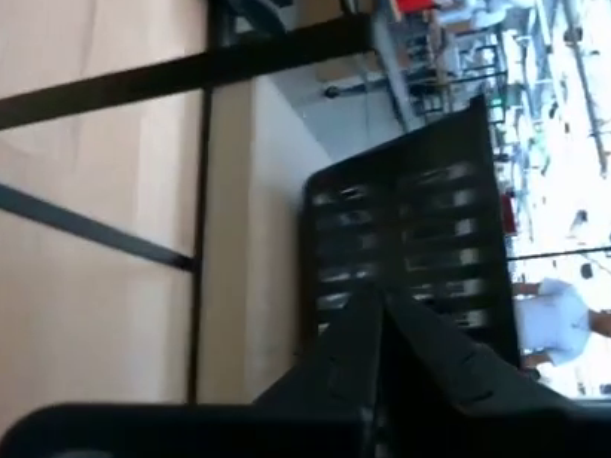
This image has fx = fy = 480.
Checking: how far is the surface at [119, 240] from my camera right now? Measure in cm. Reply in plain English.

About 28.6 centimeters.

Tell me how far into the scene the surface at [587, 23] sits, measured from the camera. Measure in cm. Reply in plain English.

The camera is 331.9 centimeters from the surface at [587, 23].

From the camera, how far is the surface at [188, 119]? Measure in cm. Reply in plain English.

Approximately 37.2 centimeters.

Estimate the camera's range to the surface at [70, 31]. Measure in cm. Reply in plain English.

The depth is 26.7 centimeters.

Between the surface at [324, 378] and the surface at [601, 265], which is at greater depth? Reply in plain English.

It would be the surface at [601, 265].

For the log: distance between the surface at [587, 23] and the surface at [70, 31]? Measure in cm. Reply in plain English.

Around 399.4 centimeters, point to point.

How far into the scene is the surface at [170, 146], counting from the camera? Measure in cm. Reply in plain English.

Roughly 34.5 centimeters from the viewpoint.

